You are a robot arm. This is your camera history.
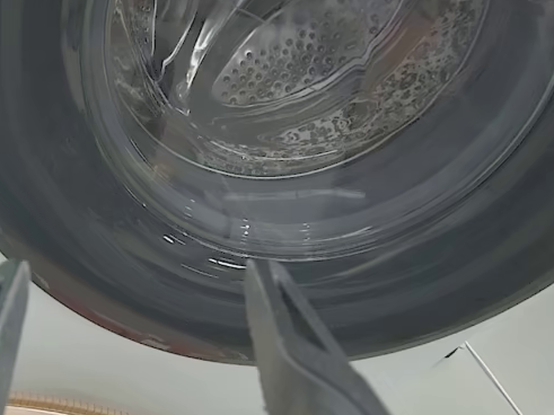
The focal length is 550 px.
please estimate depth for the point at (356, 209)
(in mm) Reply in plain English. The distance from the camera to the point at (356, 209) is 458 mm.
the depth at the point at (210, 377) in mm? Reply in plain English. The photo places the point at (210, 377) at a depth of 520 mm.
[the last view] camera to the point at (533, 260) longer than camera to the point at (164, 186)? Yes.
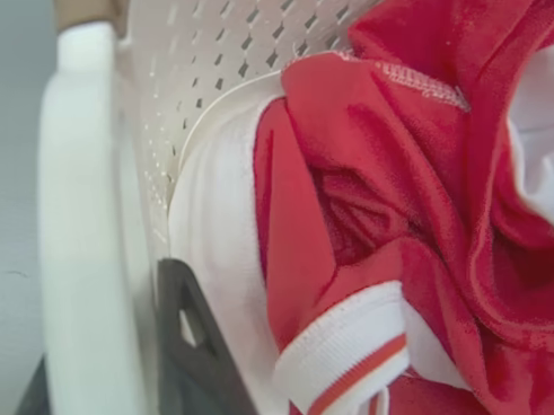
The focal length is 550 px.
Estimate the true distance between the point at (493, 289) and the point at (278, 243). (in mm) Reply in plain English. The real-world distance between the point at (493, 289) and the point at (278, 243) is approximately 60 mm.
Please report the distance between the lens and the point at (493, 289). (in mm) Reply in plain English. Seen from the camera, the point at (493, 289) lies at a depth of 166 mm.
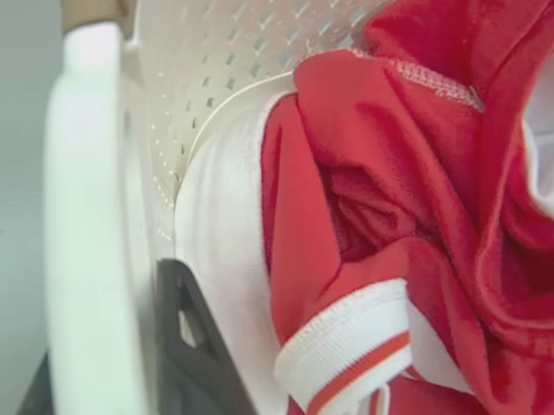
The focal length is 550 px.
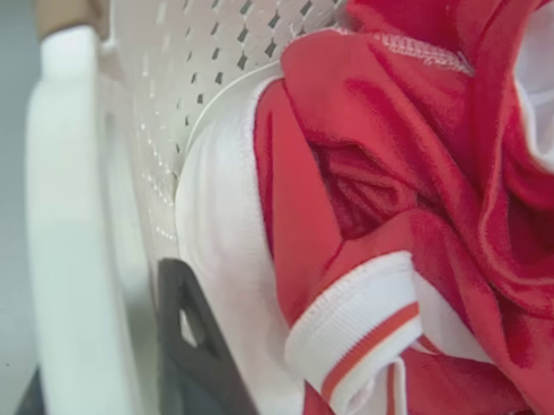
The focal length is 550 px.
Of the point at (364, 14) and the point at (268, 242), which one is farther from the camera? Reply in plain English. In this photo, of the point at (268, 242) and the point at (364, 14), the more distant one is the point at (364, 14).
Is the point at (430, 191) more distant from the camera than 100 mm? Yes.
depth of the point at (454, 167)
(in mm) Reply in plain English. Looking through the camera, the point at (454, 167) is about 164 mm away.
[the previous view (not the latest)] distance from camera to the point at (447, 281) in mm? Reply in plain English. Measured from the camera, the point at (447, 281) is 164 mm away.
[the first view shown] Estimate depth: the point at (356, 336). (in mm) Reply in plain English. The range from the camera to the point at (356, 336) is 475 mm.
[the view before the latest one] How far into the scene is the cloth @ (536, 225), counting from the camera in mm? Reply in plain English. The estimated depth of the cloth @ (536, 225) from the camera is 170 mm.
